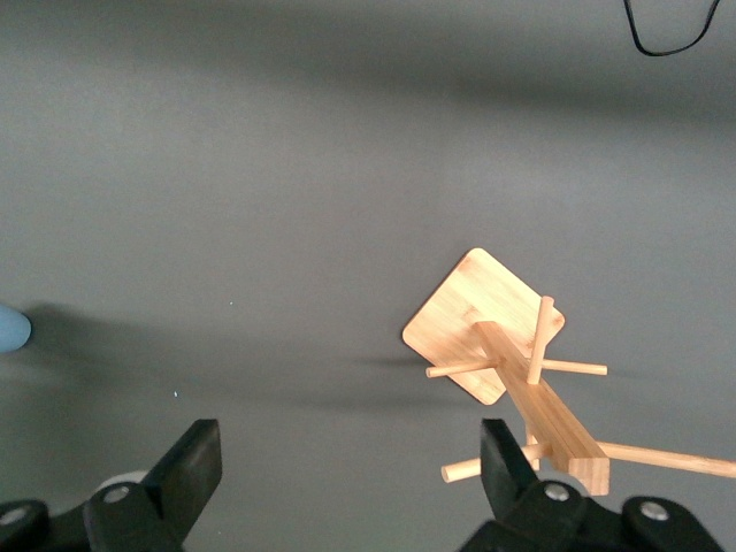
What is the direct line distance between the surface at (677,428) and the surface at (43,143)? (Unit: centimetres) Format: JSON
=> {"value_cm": 95.9}
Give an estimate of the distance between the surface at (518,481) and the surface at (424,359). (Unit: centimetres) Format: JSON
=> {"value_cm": 50.6}
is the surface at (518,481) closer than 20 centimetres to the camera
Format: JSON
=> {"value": true}
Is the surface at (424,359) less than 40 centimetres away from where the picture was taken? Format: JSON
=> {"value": false}
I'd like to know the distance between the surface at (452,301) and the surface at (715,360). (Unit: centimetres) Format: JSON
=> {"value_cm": 36.9}
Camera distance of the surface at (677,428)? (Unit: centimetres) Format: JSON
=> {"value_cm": 61.5}
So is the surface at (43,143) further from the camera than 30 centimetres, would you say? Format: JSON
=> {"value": true}
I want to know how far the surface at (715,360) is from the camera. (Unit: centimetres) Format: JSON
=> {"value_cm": 59.9}
